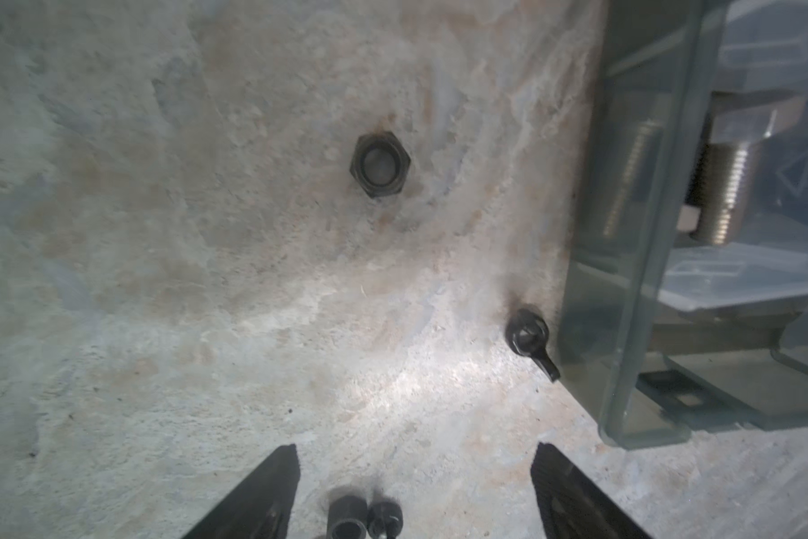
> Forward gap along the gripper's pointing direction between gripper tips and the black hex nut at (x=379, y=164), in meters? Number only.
0.065
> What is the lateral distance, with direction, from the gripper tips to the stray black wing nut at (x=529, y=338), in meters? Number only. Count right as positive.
0.059
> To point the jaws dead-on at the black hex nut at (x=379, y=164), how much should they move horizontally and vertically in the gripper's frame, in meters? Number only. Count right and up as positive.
[-0.013, 0.074]
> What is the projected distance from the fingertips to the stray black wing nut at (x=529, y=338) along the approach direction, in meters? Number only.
0.064
